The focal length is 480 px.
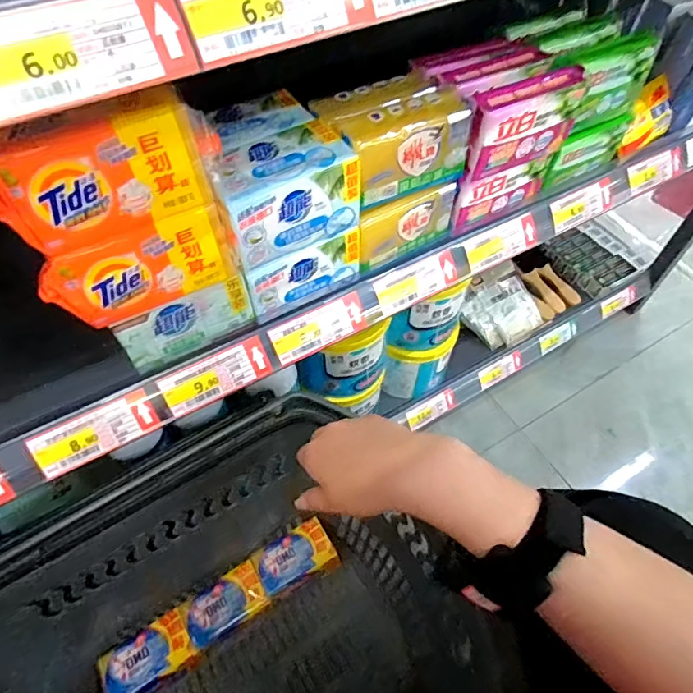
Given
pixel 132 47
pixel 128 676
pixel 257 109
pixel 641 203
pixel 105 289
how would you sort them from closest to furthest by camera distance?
pixel 132 47
pixel 105 289
pixel 257 109
pixel 128 676
pixel 641 203

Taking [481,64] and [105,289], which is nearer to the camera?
[105,289]

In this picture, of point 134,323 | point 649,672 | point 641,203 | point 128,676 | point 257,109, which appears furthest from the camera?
point 641,203

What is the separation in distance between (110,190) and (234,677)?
66.2 centimetres

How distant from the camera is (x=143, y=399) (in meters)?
0.402

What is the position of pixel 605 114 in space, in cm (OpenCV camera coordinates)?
(26.2, -23.5, 49.2)

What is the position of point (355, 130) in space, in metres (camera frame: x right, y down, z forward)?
(0.007, -0.165, 0.369)

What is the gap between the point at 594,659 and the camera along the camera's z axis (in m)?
0.262

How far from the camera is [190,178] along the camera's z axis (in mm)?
305

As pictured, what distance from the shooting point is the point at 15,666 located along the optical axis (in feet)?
1.551

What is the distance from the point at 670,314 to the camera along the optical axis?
108.5 cm

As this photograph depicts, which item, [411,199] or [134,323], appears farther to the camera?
[411,199]

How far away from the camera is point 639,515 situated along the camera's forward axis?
357 mm

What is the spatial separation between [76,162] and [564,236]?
36.02 inches

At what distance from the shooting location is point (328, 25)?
24.1 centimetres

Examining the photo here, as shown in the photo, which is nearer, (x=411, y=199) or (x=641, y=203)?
(x=411, y=199)

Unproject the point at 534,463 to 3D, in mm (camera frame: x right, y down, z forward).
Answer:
(330, 206, 857)

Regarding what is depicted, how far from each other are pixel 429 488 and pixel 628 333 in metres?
0.920

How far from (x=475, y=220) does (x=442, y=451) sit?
0.290m

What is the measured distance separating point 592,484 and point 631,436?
0.431 feet

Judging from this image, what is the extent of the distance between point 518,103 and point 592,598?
14.16 inches

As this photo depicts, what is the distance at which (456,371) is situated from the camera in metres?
0.821

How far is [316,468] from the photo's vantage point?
335 millimetres
